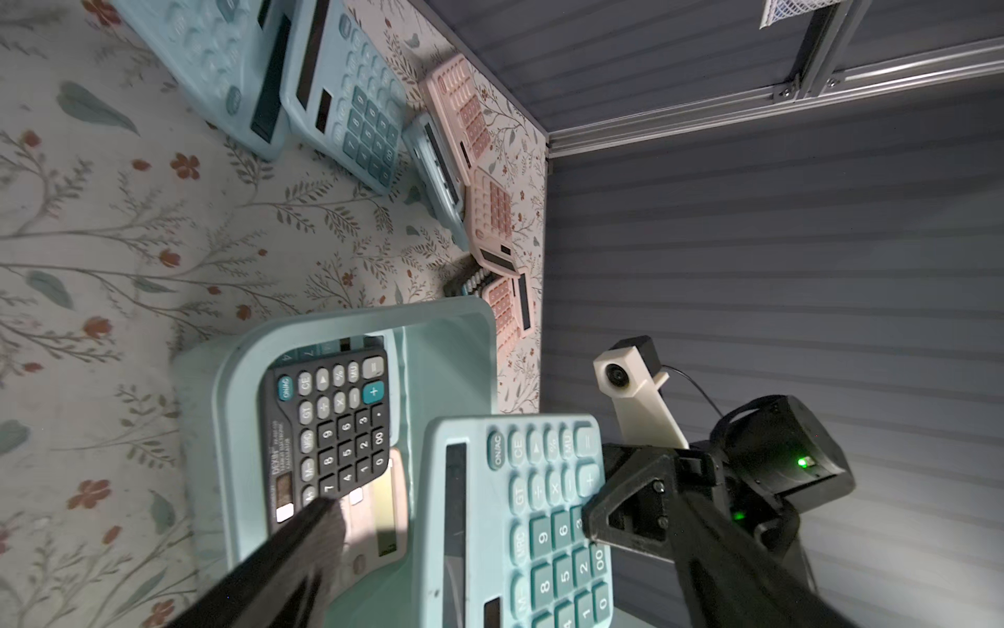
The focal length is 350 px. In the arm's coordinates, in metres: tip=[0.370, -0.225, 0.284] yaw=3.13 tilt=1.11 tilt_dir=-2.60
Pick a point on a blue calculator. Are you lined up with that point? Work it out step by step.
Blue calculator: at (217, 42)
Going straight down, the gripper lands at: (151, 402)
Offset right in the image ≈ 0.013 m
Offset up in the image ≈ 0.211 m
Image right, in the arm's axes = (cos(yaw), sin(yaw)) = (cos(3.13), sin(3.13)) = (-1.000, 0.012)
Image up, in the arm's axes = (-sin(yaw), cos(yaw)) = (-0.012, -1.000)
Move = offset right × image right + offset up × image up = 0.013 × (-1.000, 0.012) + 0.211 × (-0.012, -1.000) = (-0.016, -0.211) m
New position = tip + move = (0.370, -0.225) + (-0.016, -0.211) = (0.354, -0.436) m
Length of the move = √((-0.016)² + (-0.211)²) = 0.212 m
Lined up (within 0.02 m)? 0.212 ≥ 0.02, so no
